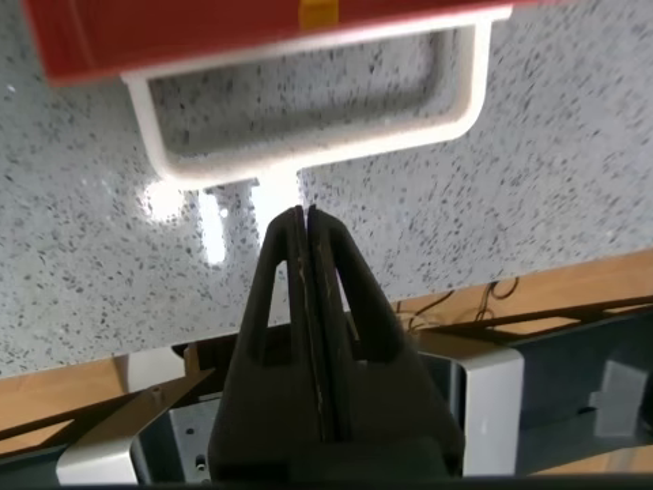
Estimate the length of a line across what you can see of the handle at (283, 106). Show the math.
Actual span ≈ 14.7 cm
Edges: (142, 134), (486, 68)
Apparent span = √((486 - 142)² + (134 - 68)²) = 350 px
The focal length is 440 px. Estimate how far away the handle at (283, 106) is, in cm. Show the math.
Distance from the camera = focal length × actual span / apparent span = 440 × 14.7 / 350 = 18.5 cm
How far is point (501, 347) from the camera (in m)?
0.355
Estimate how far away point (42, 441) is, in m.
0.316
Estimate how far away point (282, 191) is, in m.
0.229
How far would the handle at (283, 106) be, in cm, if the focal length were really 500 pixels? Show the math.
Distance from the camera = focal length × actual span / apparent span = 500 × 14.7 / 350 = 21.0 cm
